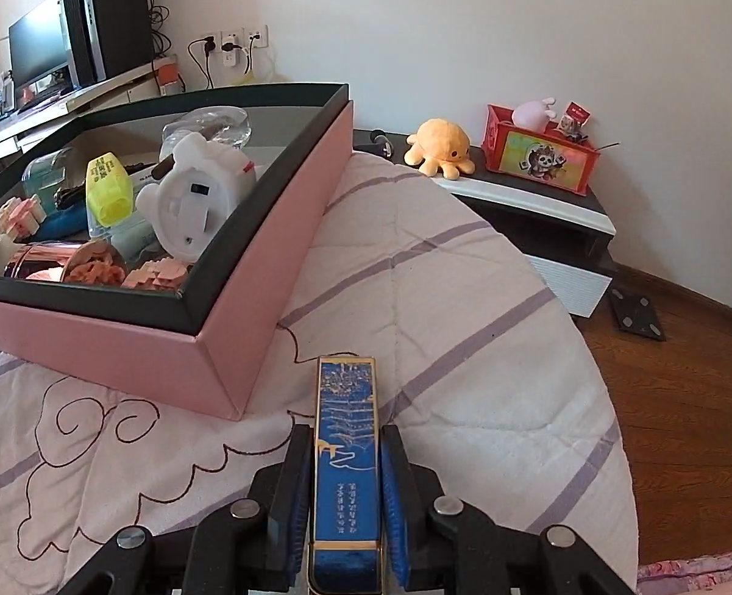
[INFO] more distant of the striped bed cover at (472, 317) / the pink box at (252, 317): striped bed cover
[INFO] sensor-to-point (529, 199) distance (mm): 938
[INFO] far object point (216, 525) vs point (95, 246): point (95, 246)
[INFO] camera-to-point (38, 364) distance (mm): 129
